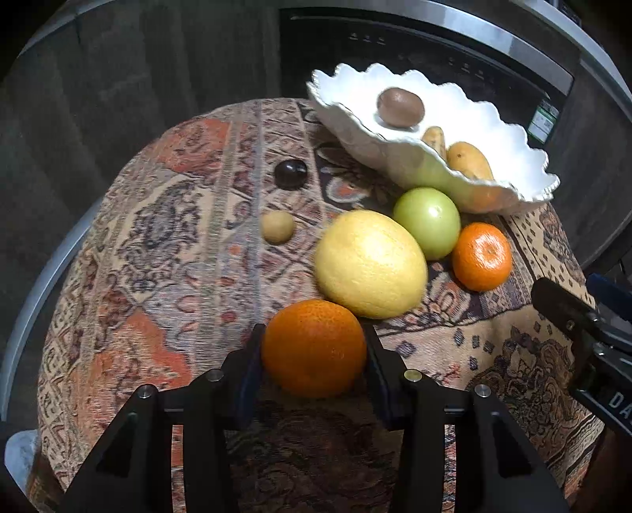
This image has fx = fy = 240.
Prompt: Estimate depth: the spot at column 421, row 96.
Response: 26.0 centimeters

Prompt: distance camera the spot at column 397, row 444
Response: 9.8 centimeters

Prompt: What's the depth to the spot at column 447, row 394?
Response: 6.8 centimeters

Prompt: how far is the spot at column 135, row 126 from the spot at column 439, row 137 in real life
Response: 43.3 centimeters

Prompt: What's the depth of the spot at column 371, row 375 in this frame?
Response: 8.6 centimeters

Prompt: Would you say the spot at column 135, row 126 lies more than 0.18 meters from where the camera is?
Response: yes

